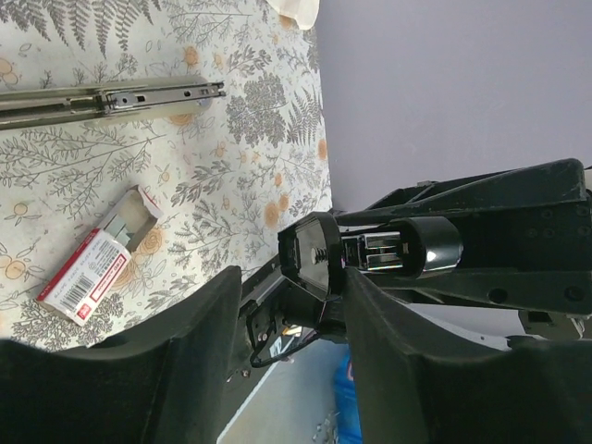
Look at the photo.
(1) How far does the camera sit from the point at 107,320?
A) 310 mm
B) 540 mm
Solution: A) 310 mm
(2) I'd like the distance from the camera to the point at 350,34.
A) 1469 mm
B) 679 mm
C) 998 mm
Solution: B) 679 mm
(3) Check which of the point at 111,114 and the point at 566,205 is farther from the camera.
A) the point at 566,205
B) the point at 111,114
Solution: B) the point at 111,114
